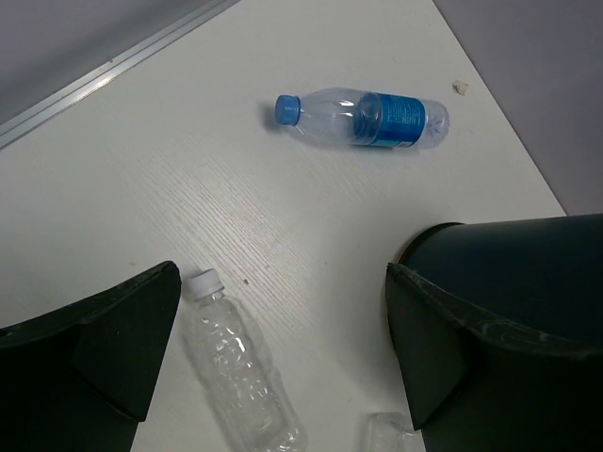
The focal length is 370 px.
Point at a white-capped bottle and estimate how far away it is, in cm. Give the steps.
Location: (240, 372)
Opposite edges: (201, 382), (270, 353)
Span in pixels = √((270 − 201)² + (382 − 353)²) = 75 px
Physical span ≈ 7.9 cm
Distance = focal length × physical span ÷ span in pixels = 370 × 7.9 ÷ 75 = 39.0 cm
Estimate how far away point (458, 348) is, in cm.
8.2
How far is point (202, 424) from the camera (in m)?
0.386
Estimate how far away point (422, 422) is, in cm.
10.5
